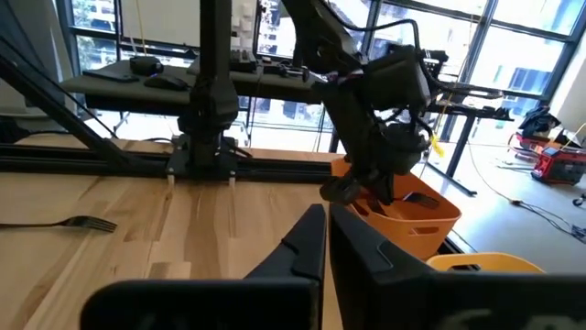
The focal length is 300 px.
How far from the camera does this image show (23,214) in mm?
389

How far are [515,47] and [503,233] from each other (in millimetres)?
3182

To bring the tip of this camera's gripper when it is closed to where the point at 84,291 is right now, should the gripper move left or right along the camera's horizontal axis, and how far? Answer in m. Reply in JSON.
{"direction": "left", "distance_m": 0.229}

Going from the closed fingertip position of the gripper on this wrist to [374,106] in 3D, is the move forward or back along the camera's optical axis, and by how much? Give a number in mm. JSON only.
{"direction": "forward", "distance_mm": 263}

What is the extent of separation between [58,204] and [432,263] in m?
0.501

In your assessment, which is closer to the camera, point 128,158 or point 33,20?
point 128,158

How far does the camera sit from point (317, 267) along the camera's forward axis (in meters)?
0.061

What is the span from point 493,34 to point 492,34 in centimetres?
2.9

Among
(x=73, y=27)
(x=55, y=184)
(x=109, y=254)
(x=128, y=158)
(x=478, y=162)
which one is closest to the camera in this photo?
(x=109, y=254)

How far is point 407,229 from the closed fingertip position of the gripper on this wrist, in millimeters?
303

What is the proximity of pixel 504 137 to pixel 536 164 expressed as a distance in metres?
0.804

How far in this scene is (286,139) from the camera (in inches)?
136.24

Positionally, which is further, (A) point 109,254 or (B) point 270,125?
(B) point 270,125

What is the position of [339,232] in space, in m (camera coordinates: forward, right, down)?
(0.082, 0.011, 0.018)

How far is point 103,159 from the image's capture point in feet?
1.700

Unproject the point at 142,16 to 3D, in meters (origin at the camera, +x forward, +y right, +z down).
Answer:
(2.577, -1.373, -1.314)

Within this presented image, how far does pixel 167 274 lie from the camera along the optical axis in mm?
337

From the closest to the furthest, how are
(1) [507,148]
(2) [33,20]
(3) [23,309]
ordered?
(3) [23,309], (2) [33,20], (1) [507,148]

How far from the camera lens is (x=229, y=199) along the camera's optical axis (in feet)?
1.663

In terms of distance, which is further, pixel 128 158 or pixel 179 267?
pixel 128 158

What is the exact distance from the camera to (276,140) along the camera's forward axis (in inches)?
133.39

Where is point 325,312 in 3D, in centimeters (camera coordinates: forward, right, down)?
(32.5, 3.0, 16.2)

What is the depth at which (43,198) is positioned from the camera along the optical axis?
16.83 inches

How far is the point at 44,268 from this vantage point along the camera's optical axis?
31.7cm

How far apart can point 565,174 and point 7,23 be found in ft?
17.606

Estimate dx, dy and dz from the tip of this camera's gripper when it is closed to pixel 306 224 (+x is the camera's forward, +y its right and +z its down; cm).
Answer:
(-2.5, -0.8, -0.2)
